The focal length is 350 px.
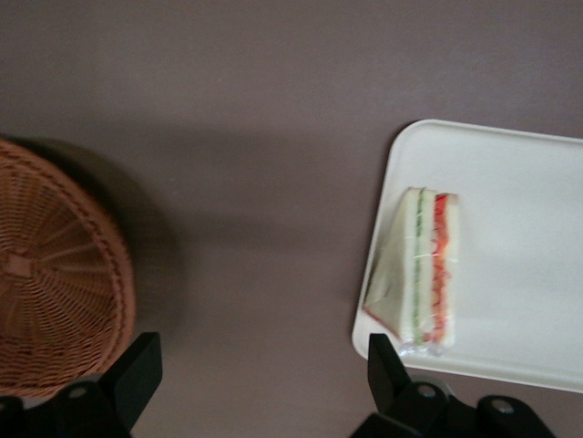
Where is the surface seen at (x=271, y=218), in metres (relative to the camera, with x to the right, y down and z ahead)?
(-0.024, -0.005, 0.368)

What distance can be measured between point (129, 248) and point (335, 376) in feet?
0.922

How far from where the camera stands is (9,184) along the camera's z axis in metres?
0.362

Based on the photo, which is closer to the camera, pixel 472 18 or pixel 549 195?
pixel 472 18

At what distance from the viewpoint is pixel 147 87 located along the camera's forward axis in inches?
13.25

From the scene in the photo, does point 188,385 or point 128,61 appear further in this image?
point 188,385

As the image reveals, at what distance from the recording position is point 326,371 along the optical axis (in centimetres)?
42.2

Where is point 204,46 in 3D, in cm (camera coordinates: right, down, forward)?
(-8.2, -16.3, 32.2)

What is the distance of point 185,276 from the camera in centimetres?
39.6

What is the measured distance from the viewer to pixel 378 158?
0.341 m

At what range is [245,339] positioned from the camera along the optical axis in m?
0.416

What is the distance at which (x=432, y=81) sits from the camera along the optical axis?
31.6cm

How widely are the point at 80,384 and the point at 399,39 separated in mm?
331

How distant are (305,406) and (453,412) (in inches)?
15.11

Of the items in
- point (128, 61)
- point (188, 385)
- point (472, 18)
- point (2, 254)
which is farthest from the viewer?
point (188, 385)

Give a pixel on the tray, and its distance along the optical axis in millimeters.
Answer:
(519, 256), 358 millimeters

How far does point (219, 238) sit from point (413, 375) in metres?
0.275

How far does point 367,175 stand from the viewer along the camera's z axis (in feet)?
1.139
